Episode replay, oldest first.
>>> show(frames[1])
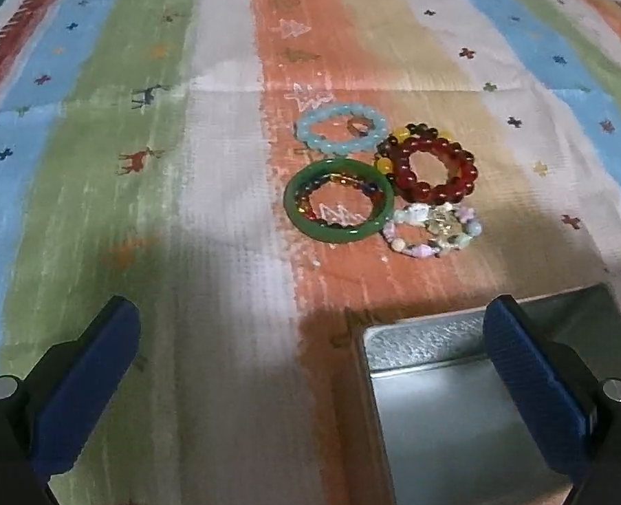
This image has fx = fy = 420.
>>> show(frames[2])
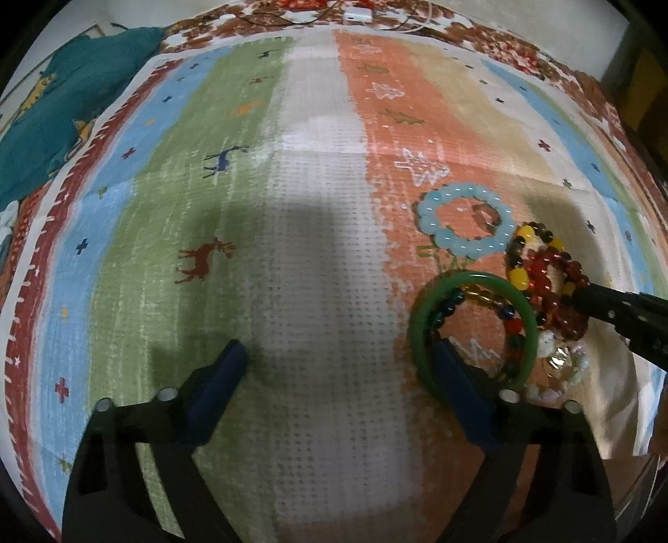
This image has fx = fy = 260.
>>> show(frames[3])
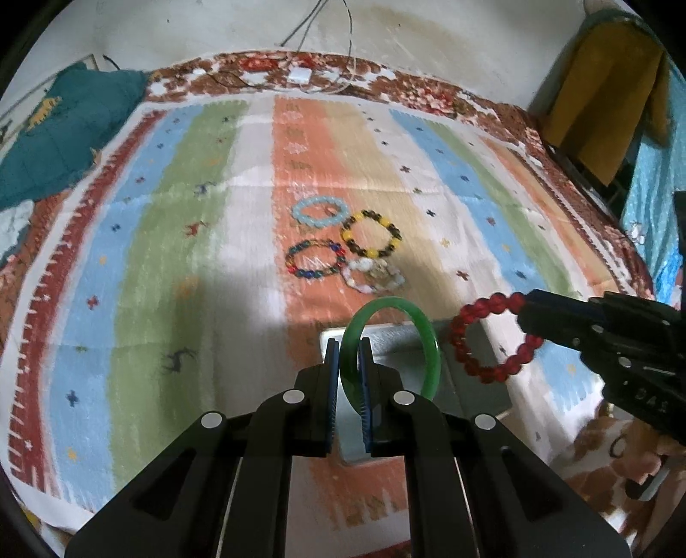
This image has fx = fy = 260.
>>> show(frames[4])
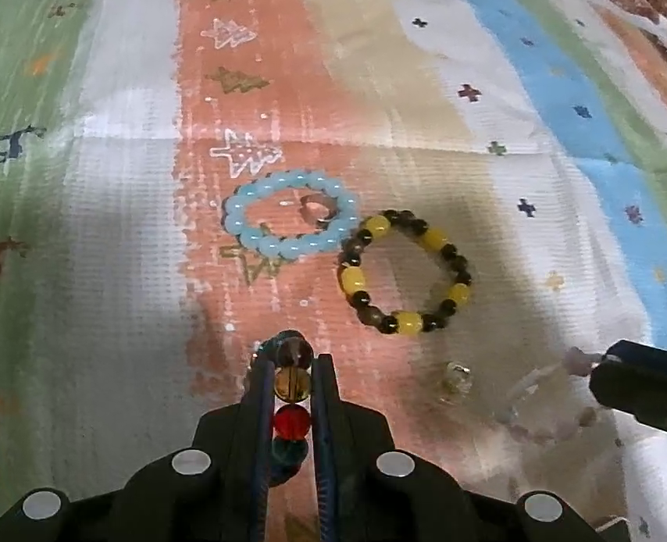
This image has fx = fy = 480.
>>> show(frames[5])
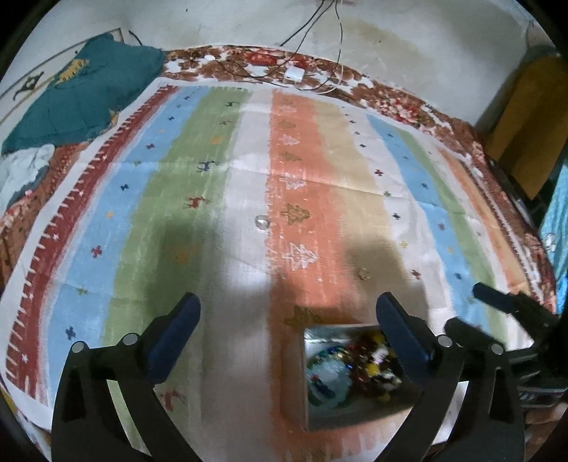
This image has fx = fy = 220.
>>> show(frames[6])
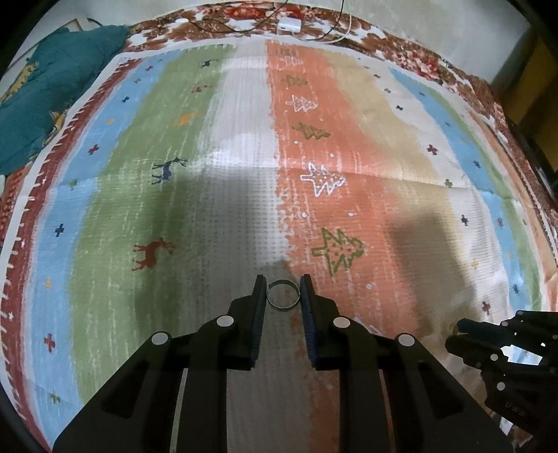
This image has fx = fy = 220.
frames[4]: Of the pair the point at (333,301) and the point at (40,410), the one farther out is the point at (333,301).
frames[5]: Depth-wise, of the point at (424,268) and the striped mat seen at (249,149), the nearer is the point at (424,268).
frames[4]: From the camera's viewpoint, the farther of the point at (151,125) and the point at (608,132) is the point at (608,132).
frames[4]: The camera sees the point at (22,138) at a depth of 23.9 centimeters.
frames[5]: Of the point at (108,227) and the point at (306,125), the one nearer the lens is the point at (108,227).
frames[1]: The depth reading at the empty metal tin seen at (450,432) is 20.4 centimeters.
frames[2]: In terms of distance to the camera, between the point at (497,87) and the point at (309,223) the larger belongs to the point at (497,87).
